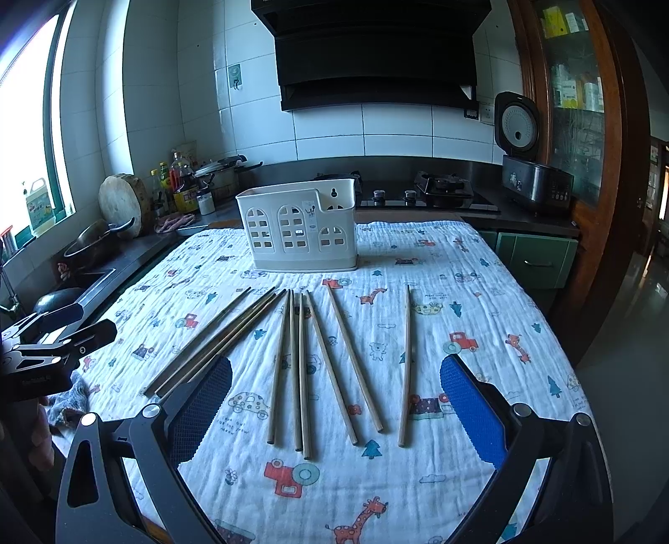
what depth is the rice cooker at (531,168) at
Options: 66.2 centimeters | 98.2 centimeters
66.2 centimeters
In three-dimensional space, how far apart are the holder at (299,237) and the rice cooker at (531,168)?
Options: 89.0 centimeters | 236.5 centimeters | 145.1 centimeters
89.0 centimeters
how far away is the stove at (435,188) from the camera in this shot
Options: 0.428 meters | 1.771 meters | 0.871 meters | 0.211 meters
0.871 meters
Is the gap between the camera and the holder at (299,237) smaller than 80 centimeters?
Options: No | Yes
Yes
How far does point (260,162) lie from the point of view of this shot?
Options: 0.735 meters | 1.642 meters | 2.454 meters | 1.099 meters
1.099 meters
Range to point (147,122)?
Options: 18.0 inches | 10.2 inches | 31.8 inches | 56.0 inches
31.8 inches
